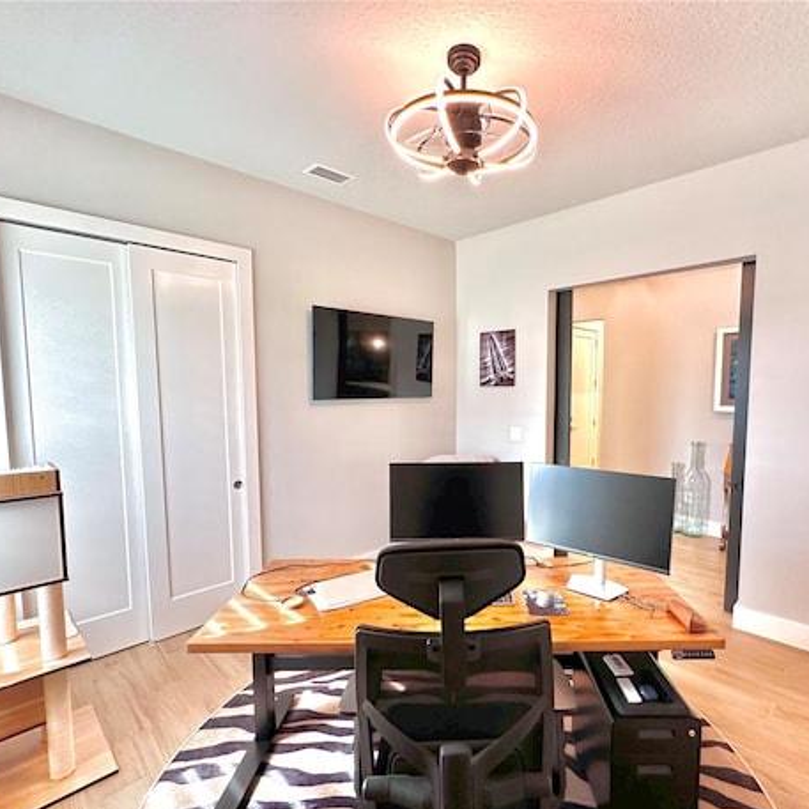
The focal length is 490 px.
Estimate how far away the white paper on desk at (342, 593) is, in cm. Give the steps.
Edge pixels: (308, 599), (376, 582)
Real span ≈ 25.8 cm
Span in the image = √((376 - 308)² + (599 - 582)²) = 70 px
Distance = focal length × real span / span in the image = 490 × 25.8 / 70 = 180.6 cm
